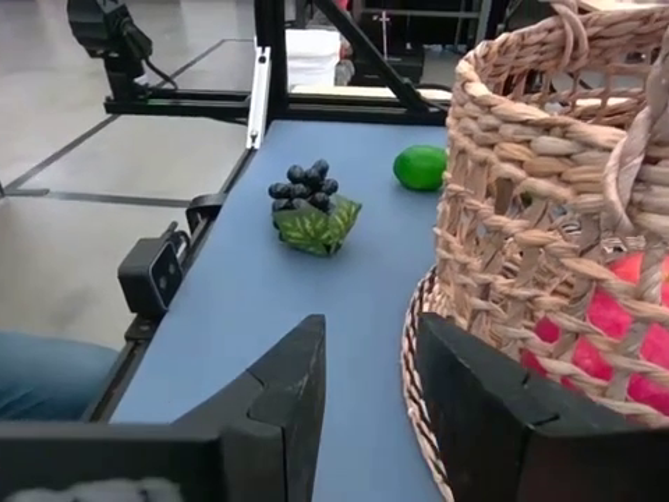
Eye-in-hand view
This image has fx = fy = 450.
Operator: Is my hand over to the right of the basket @ (623, 175)? Answer yes or no.
Robot: No.
Operator: Would the gripper's fingertips pass the basket @ (623, 175) on a forward move of 2 centimetres? Answer yes or no.
Robot: No.
